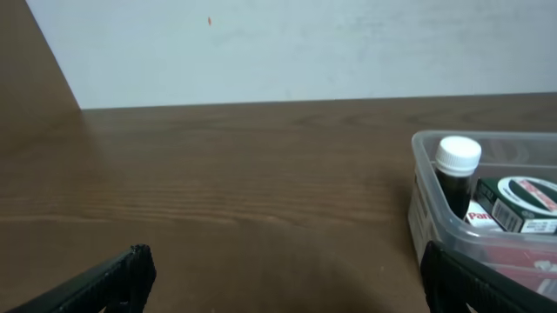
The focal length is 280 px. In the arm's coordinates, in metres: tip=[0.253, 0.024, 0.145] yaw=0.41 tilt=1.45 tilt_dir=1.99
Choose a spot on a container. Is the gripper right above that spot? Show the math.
Container: at (519, 153)
Where the gripper would land: below the image
Offset right in the image: about 0.224 m
Offset up in the image: about 0.164 m
Image right, in the arm's axes = (cos(yaw), sin(yaw)) = (cos(0.41), sin(0.41)) = (0.917, 0.399)
Image up, in the arm's axes = (-sin(yaw), cos(yaw)) = (-0.399, 0.917)
Move = offset right * image right + offset up * image up = 0.224 * (0.917, 0.399) + 0.164 * (-0.399, 0.917) = (0.140, 0.240) m
New position = tip + move = (0.253, 0.024) + (0.140, 0.240) = (0.393, 0.264) m
Distance to move = sqrt(0.140^2 + 0.240^2) = 0.278 m
Lined up (within 0.02 m)? 0.278 >= 0.02, so no
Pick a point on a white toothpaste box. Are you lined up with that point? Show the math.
White toothpaste box: at (479, 217)
Where the gripper would land: below the image
Offset right in the image: about 0.174 m
Offset up in the image: about 0.122 m
Image right, in the arm's axes = (cos(yaw), sin(yaw)) = (cos(0.41), sin(0.41)) = (0.917, 0.399)
Image up, in the arm's axes = (-sin(yaw), cos(yaw)) = (-0.399, 0.917)
Move = offset right * image right + offset up * image up = 0.174 * (0.917, 0.399) + 0.122 * (-0.399, 0.917) = (0.111, 0.181) m
New position = tip + move = (0.253, 0.024) + (0.111, 0.181) = (0.364, 0.205) m
Distance to move = sqrt(0.111^2 + 0.181^2) = 0.212 m
Lined up (within 0.02 m)? 0.212 >= 0.02, so no
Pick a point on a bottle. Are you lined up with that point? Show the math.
Bottle: at (459, 150)
Where the gripper would land: below the image
Offset right in the image: about 0.134 m
Offset up in the image: about 0.121 m
Image right, in the arm's axes = (cos(yaw), sin(yaw)) = (cos(0.41), sin(0.41)) = (0.917, 0.399)
Image up, in the arm's axes = (-sin(yaw), cos(yaw)) = (-0.399, 0.917)
Move = offset right * image right + offset up * image up = 0.134 * (0.917, 0.399) + 0.121 * (-0.399, 0.917) = (0.075, 0.164) m
New position = tip + move = (0.253, 0.024) + (0.075, 0.164) = (0.328, 0.188) m
Distance to move = sqrt(0.075^2 + 0.164^2) = 0.180 m
Lined up (within 0.02 m)? 0.180 >= 0.02, so no
